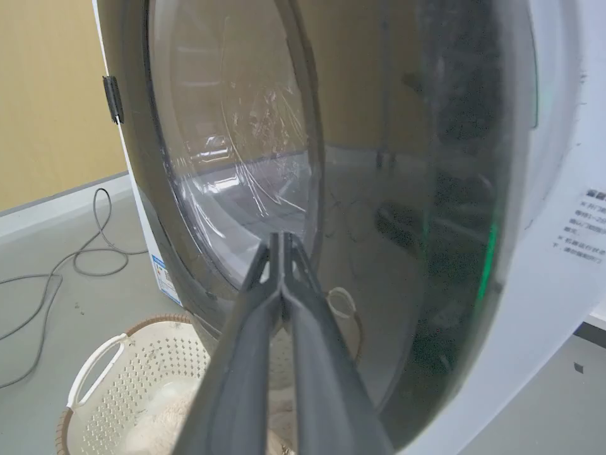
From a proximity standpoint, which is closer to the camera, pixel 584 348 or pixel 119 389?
pixel 119 389

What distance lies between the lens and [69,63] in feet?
2.746

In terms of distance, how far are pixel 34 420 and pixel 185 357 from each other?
28.6 centimetres

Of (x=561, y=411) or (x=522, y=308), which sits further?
(x=561, y=411)

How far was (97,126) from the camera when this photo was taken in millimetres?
976

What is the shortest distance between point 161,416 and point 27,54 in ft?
3.196

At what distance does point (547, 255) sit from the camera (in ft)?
0.790

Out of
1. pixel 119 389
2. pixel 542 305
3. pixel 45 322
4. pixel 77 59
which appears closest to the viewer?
pixel 542 305

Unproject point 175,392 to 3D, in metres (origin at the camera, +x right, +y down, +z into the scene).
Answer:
(-0.237, 0.307, 0.552)

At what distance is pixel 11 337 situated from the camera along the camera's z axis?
60.9cm

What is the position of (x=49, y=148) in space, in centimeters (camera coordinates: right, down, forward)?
(-78.5, -24.7, 87.6)

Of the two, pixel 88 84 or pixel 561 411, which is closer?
pixel 561 411

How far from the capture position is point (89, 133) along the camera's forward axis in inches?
37.85

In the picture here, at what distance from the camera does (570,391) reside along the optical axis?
0.644 meters

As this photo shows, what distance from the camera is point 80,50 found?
845mm

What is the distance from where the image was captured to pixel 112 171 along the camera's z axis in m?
1.080

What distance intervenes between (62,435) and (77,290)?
0.493 m

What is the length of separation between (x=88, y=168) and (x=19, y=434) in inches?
32.22

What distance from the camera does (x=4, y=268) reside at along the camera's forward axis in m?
0.764

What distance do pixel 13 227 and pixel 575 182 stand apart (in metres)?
1.264

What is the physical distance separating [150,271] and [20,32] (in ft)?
2.356

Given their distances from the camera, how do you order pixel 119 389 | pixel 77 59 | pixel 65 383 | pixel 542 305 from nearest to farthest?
pixel 542 305 → pixel 119 389 → pixel 65 383 → pixel 77 59

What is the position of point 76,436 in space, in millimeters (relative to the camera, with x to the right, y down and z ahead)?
(-292, 271, 364)
